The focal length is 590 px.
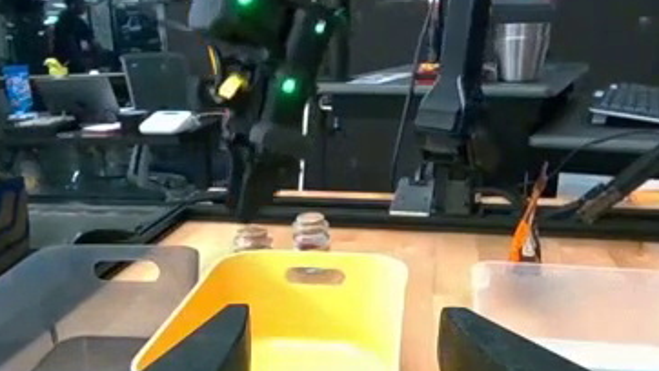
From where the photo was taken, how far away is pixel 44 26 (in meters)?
3.36

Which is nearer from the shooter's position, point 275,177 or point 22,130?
point 275,177

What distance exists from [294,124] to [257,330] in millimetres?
179

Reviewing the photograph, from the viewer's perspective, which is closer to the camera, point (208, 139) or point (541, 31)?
point (541, 31)

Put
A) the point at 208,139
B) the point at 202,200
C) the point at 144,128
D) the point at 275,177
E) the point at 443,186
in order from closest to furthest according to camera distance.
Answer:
the point at 275,177 < the point at 443,186 < the point at 202,200 < the point at 144,128 < the point at 208,139

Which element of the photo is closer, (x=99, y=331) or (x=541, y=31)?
(x=99, y=331)

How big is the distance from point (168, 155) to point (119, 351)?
248.3 centimetres

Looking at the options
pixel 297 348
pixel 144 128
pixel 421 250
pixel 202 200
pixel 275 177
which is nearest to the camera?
pixel 297 348

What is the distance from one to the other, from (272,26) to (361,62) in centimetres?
92.0

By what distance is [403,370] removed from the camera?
447 millimetres

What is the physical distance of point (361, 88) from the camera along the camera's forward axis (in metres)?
1.17

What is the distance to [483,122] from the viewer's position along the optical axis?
0.73 m

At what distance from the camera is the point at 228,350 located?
0.08 meters

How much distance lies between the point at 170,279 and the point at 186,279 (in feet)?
0.07

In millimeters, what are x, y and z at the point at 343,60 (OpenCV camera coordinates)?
(24, -257, 1256)

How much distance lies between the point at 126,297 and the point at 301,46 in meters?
0.27

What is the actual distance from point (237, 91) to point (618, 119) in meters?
0.82

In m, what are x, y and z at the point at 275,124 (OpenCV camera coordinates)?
(-0.047, -0.052, 0.511)

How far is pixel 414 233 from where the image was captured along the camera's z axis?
0.75 metres

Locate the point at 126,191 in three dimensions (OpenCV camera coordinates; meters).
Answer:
(-1.159, 0.035, 3.277)

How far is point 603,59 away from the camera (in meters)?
2.23

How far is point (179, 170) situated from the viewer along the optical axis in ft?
9.63

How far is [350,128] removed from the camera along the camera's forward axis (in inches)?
48.56
